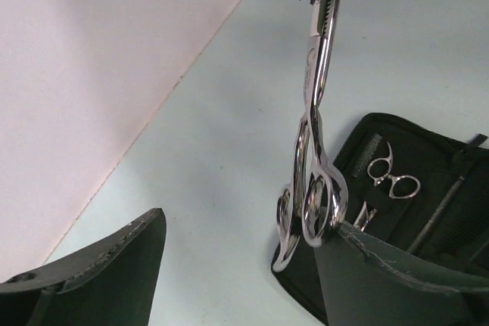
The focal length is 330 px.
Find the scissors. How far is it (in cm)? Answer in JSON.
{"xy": [366, 214], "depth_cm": 32.8}
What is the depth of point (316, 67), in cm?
13.5
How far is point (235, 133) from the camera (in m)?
0.51
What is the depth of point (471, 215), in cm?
27.4
